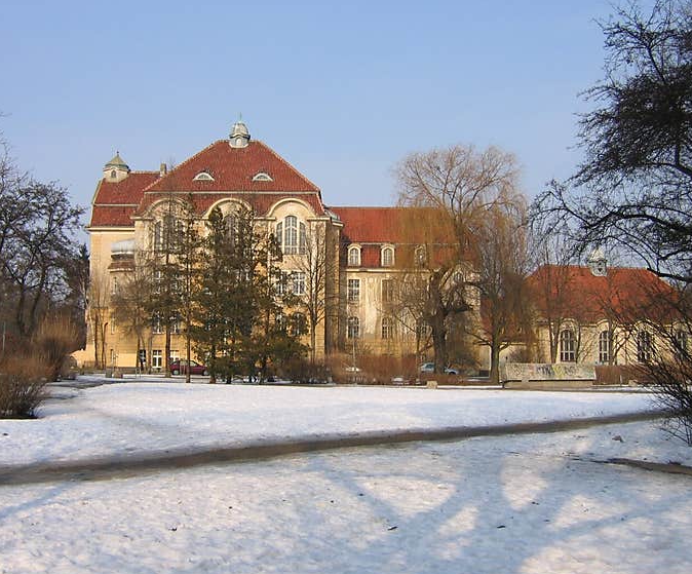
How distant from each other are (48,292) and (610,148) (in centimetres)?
3844

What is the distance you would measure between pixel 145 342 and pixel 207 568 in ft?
191

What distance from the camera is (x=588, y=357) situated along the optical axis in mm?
63912

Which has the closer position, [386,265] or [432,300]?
[432,300]

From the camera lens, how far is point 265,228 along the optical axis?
60.4m

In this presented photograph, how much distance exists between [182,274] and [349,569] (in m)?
35.4

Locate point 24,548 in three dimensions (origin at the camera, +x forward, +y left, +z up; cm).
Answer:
(654, 272, -221)

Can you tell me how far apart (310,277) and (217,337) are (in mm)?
13843

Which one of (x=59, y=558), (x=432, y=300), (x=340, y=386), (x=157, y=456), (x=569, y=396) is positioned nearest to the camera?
(x=59, y=558)

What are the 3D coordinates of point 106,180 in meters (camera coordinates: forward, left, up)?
(72.46, 22.14, 9.86)

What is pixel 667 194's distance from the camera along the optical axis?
12.9 m

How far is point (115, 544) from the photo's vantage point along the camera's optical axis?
679 centimetres

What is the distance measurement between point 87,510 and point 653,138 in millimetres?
9747

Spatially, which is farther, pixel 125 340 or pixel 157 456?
pixel 125 340

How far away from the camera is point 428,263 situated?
47.0 meters

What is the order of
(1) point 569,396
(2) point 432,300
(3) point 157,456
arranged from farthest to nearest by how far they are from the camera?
(2) point 432,300, (1) point 569,396, (3) point 157,456

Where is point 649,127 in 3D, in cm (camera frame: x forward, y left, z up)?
(1222, -466, 244)

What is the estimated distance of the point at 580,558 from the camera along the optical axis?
265 inches

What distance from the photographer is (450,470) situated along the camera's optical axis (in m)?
11.0

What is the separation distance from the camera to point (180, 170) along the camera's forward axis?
6471 centimetres

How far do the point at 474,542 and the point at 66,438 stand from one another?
8.97m

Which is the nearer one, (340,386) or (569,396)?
(569,396)

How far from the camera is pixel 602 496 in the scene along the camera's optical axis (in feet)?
30.4
